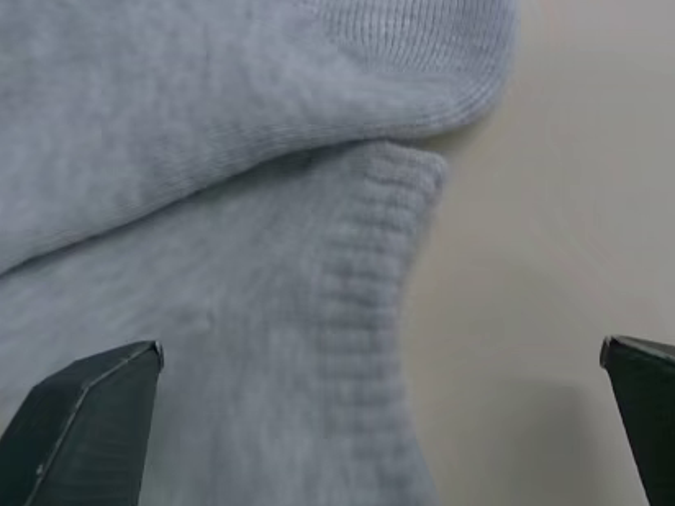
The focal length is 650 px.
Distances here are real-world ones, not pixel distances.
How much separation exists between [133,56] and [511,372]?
97mm

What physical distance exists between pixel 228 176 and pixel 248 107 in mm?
14

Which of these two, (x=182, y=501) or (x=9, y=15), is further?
(x=9, y=15)

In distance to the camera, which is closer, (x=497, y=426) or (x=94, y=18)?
(x=497, y=426)

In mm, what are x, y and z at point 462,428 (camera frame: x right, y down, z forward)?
(20, 28, 101)

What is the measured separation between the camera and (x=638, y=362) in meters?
0.091

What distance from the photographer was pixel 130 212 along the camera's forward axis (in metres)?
0.122

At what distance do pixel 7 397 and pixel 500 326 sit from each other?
0.289 feet

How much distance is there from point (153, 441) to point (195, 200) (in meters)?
0.046

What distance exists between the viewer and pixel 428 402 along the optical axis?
0.343 feet

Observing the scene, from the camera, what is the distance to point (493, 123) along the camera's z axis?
0.410ft

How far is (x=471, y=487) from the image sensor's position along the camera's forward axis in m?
0.097

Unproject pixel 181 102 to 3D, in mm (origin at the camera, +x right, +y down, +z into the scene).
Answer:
(-31, -29, 126)

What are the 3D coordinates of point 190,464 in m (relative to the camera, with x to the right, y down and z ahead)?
(-0.024, 0.035, 0.103)

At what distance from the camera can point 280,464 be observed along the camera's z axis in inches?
3.93

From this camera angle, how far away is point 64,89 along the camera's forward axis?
13.5 centimetres

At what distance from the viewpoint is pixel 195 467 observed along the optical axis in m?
0.102

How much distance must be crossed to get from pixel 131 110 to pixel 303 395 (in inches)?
2.61

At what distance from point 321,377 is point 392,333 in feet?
0.046

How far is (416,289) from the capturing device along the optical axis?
11.4cm
